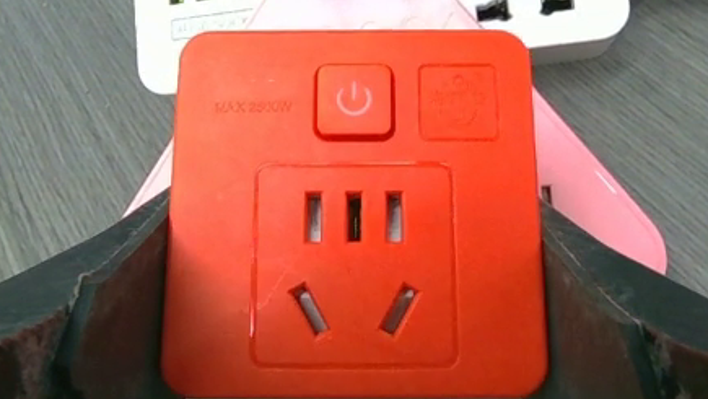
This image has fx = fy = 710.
Pick the object that is smaller in real life, the red adapter or the power button.
1: the red adapter 2: the power button

2

in the photo, does the red adapter have to go down or up to get to the power button?
1: down 2: up

2

